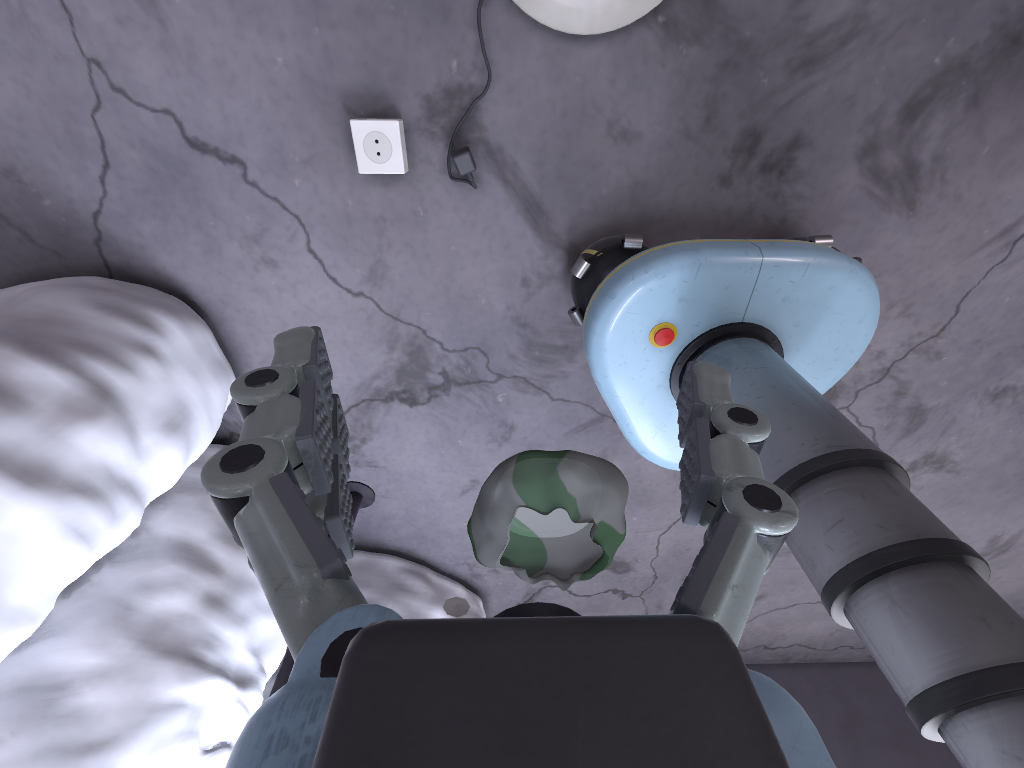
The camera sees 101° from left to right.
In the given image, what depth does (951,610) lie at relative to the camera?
0.353 meters

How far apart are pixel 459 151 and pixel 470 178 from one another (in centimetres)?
5.0

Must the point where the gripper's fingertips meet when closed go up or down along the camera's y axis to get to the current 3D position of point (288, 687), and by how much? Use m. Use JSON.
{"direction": "down", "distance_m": 0.036}

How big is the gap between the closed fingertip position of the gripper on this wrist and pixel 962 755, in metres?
0.486

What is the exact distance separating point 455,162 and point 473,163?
0.107 ft

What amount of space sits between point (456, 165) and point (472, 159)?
3.1 centimetres

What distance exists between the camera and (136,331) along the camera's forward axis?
77.5 centimetres

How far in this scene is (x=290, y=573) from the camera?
2.57 inches

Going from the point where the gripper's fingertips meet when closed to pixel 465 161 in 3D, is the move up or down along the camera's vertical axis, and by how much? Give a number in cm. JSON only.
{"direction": "up", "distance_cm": 39.9}

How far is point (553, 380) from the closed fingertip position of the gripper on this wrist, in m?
0.937

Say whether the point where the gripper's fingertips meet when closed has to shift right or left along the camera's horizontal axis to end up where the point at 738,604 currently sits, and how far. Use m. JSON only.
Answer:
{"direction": "right", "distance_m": 0.042}

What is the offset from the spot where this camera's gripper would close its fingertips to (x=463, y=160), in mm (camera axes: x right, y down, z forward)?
(-86, -400, 606)

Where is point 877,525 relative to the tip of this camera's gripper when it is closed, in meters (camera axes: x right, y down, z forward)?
(0.360, 0.140, 0.268)

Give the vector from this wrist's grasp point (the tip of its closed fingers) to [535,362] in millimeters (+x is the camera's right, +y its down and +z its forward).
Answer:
(59, -53, 899)

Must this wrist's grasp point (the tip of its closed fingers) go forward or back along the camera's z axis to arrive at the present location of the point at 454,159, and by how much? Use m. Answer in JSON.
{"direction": "forward", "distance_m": 0.603}

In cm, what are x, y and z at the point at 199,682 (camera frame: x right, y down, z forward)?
(-60.4, 57.7, 81.2)

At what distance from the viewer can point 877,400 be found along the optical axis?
1.136 m

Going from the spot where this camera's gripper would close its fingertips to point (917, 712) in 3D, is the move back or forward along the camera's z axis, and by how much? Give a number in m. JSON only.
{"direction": "forward", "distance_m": 0.201}

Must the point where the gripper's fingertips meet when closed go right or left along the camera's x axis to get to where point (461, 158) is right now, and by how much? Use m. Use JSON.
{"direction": "left", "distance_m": 0.089}

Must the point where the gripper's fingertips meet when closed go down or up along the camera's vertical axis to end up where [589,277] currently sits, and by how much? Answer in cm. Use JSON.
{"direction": "up", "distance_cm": 19.5}
